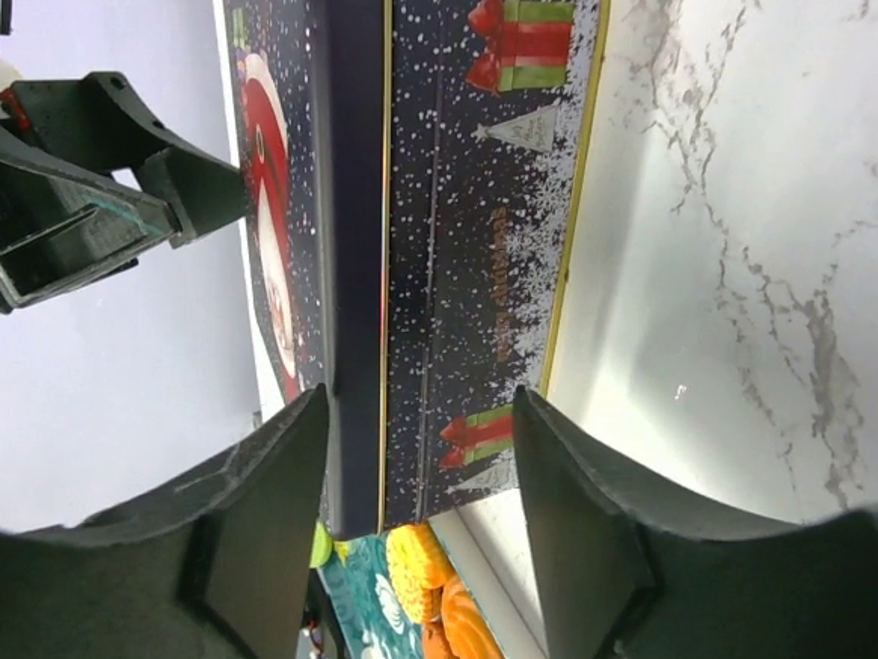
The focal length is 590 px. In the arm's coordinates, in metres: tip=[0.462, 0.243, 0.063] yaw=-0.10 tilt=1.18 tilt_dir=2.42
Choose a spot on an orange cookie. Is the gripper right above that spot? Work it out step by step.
Orange cookie: at (477, 650)
Going straight down, the gripper lands at: (575, 368)
Offset right in the image ≈ -0.037 m
Offset up in the image ≈ -0.135 m
Image right, in the arm's axes = (cos(yaw), sin(yaw)) = (cos(-0.10), sin(-0.10)) = (0.995, -0.100)
Image up, in the arm's axes = (-sin(yaw), cos(yaw)) = (0.100, 0.995)
Move = offset right · image right + offset up · image up = -0.037 · (0.995, -0.100) + (-0.135) · (0.100, 0.995) = (-0.050, -0.131) m
Goal = tip + move = (0.462, 0.243) + (-0.050, -0.131) = (0.412, 0.112) m
Length of the move = √((-0.050)² + (-0.131)²) = 0.140 m
Lined up (within 0.02 m)? 0.140 ≥ 0.02, so no
